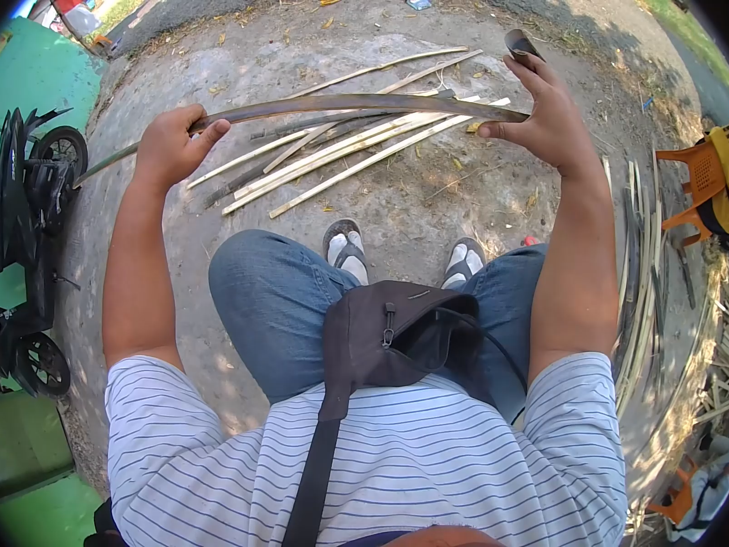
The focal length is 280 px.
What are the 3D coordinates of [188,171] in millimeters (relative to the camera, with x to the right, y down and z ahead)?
(-192, -113, 248)

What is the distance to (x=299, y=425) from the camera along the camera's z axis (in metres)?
0.242

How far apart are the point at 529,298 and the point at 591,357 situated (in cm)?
11.5

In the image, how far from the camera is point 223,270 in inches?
13.20

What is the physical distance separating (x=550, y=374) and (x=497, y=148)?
28.41 inches

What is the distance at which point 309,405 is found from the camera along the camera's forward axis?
282 mm

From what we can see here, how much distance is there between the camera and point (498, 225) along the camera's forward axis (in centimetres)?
71.9

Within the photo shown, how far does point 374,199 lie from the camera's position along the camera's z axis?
742mm

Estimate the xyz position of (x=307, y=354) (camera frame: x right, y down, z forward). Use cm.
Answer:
(-7.8, 11.1, 37.0)

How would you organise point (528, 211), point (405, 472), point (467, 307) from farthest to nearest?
point (528, 211) > point (467, 307) > point (405, 472)

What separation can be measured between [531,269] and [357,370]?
0.255 m

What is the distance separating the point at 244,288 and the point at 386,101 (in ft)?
2.323

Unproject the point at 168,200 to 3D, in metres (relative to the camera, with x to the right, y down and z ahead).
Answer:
(-0.669, -0.254, 0.767)

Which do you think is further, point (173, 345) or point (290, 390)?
point (290, 390)

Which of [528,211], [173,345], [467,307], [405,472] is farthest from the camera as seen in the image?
[528,211]

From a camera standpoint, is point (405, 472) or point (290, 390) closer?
point (405, 472)

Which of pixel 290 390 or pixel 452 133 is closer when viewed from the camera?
pixel 290 390

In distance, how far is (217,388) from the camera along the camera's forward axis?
0.765 metres

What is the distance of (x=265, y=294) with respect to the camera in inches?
13.63

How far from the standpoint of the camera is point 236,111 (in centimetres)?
79.8

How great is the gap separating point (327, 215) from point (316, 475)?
0.664 meters

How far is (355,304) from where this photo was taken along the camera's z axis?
1.093 ft

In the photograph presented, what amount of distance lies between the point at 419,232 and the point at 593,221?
521 mm
